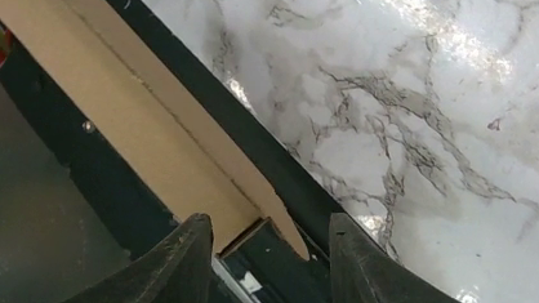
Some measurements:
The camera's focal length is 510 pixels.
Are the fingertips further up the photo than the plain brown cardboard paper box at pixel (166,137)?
No.
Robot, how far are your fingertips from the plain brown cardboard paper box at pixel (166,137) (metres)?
Approx. 0.053 m.
